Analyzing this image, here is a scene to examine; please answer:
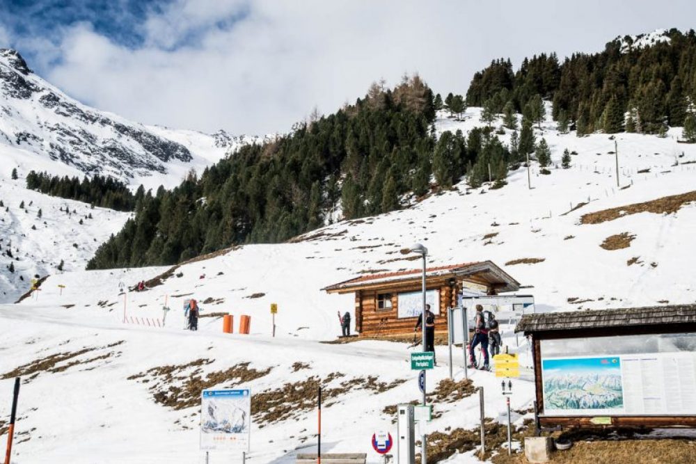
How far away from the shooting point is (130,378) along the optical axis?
30.9m

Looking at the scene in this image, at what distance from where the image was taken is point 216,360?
30469mm

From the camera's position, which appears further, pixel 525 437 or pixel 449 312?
pixel 449 312

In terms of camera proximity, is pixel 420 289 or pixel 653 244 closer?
pixel 420 289

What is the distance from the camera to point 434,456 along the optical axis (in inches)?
573

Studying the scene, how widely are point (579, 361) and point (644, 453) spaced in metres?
2.07

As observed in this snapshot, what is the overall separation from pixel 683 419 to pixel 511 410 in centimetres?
491

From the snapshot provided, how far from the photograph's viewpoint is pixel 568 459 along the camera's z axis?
12453 millimetres

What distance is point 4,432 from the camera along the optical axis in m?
26.0

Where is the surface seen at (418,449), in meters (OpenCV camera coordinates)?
(1.75, 5.39, 15.40)

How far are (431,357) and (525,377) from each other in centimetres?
630

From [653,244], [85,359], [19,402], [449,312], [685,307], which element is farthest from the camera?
[653,244]

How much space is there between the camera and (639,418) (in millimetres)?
12383

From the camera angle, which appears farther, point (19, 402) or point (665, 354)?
point (19, 402)

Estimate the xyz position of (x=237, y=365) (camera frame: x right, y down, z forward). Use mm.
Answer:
(-5133, 6218, 28844)

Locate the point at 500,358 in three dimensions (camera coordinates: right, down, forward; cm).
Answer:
(348, 289, 1414)

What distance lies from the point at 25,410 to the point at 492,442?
23321mm

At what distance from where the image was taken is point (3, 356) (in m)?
42.2

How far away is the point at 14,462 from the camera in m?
20.5

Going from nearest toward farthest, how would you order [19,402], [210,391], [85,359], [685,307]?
[685,307] → [210,391] → [19,402] → [85,359]

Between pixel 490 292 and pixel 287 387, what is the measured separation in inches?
766

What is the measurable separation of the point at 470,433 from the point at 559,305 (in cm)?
2501

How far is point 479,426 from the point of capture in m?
15.4
